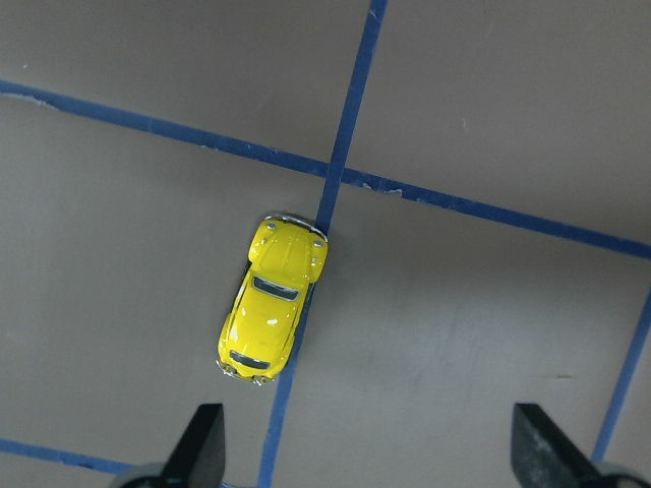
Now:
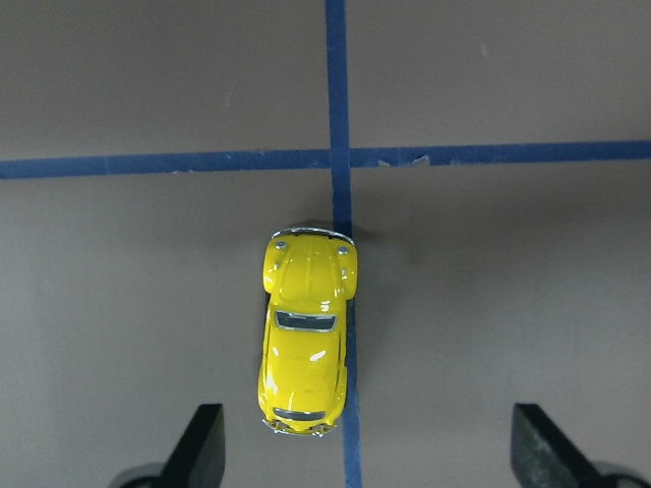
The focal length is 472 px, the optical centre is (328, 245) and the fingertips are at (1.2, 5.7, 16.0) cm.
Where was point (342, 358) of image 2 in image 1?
[294, 326]
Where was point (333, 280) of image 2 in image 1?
[304, 264]
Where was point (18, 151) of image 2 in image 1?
[83, 94]
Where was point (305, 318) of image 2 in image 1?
[275, 287]
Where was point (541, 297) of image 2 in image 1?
[458, 320]
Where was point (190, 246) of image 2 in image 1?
[199, 206]
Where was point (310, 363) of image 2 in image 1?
[270, 322]
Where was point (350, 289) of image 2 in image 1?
[315, 275]
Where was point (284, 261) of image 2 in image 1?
[270, 239]
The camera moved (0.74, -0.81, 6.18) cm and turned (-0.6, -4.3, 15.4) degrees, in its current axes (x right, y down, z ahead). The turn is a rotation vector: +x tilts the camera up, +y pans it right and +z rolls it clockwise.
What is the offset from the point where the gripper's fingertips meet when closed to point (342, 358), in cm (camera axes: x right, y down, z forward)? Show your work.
In image 1: (294, 326)
Lens distortion: small
Corrected for the turn = (294, 326) rotated by (0.6, 4.3, -15.4) degrees = (351, 322)
Disparity in y = 322 - 358 = -36 px
Pixels from centre = 322 - 245 = 77 px
Depth = (focal length * move down - pixels from centre * move ahead) / disparity = (472 * (-0.81) - 77 * 6.18) / (-36) = (-382.32 - 475.86) / (-36) = -858.18 / (-36) = 23.8 cm
Right of the camera = (x - centre x) * depth / focal length = (342 - 328) * 23.8 / 472 = 0.7 cm
Down from the camera = (y - centre y) * depth / focal length = (358 - 245) * 23.8 / 472 = 5.7 cm
Offset = (right, down, depth) - fingertips = (0.7, 5.7, 23.8) - (1.2, 5.7, 16.0) = (-0.5, 0.0, 7.8) cm
Would the fingertips close on that exact spot? no
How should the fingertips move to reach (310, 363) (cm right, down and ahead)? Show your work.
In image 1: (270, 322)
Lens distortion: small
Corrected for the turn = (270, 322) rotated by (0.6, 4.3, -15.4) degrees = (327, 324)
Disparity in y = 324 - 363 = -39 px
Pixels from centre = 324 - 245 = 79 px
Depth = (focal length * move down - pixels from centre * move ahead) / disparity = (472 * (-0.81) - 79 * 6.18) / (-39) = (-382.32 - 488.22) / (-39) = -870.54 / (-39) = 22.3 cm
Right of the camera = (x - centre x) * depth / focal length = (310 - 328) * 22.3 / 472 = -0.9 cm
Down from the camera = (y - centre y) * depth / focal length = (363 - 245) * 22.3 / 472 = 5.6 cm
Offset = (right, down, depth) - fingertips = (-0.9, 5.6, 22.3) - (1.2, 5.7, 16.0) = (-2.1, -0.1, 6.3) cm
Would the fingertips close on that exact spot? no
